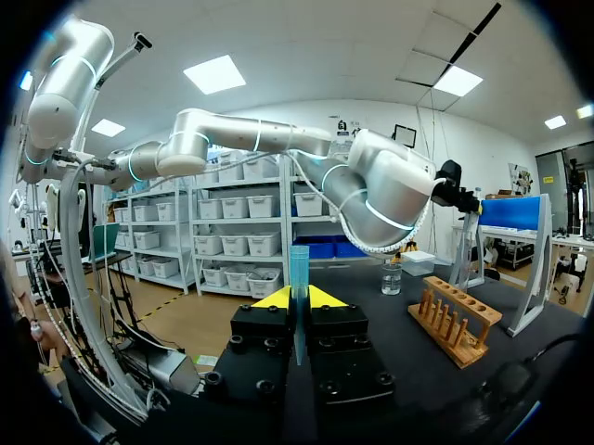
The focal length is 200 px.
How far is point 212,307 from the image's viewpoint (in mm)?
1834

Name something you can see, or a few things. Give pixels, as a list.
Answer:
- test tube (297, 269)

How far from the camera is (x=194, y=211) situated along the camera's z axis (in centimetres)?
233.7

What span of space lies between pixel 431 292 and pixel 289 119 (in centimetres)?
270.6

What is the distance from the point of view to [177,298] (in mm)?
1921

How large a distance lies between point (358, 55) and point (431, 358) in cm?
236.1

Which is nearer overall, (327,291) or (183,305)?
(327,291)

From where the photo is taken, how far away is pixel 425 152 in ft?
7.65

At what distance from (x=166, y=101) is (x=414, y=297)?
3.29 metres

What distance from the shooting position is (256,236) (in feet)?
6.65

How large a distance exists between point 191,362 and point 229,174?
6.181ft

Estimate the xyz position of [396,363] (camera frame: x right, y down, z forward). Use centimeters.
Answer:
(15.8, 24.3, 22.4)

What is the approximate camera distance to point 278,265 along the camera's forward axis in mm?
2370

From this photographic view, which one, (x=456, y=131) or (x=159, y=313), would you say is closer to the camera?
(x=159, y=313)

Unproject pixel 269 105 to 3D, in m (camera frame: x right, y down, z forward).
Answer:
(-0.462, -1.645, 2.535)

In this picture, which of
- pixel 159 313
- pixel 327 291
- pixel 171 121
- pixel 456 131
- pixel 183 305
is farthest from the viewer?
pixel 171 121

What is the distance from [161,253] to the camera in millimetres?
2164

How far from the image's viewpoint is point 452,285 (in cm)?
42.1
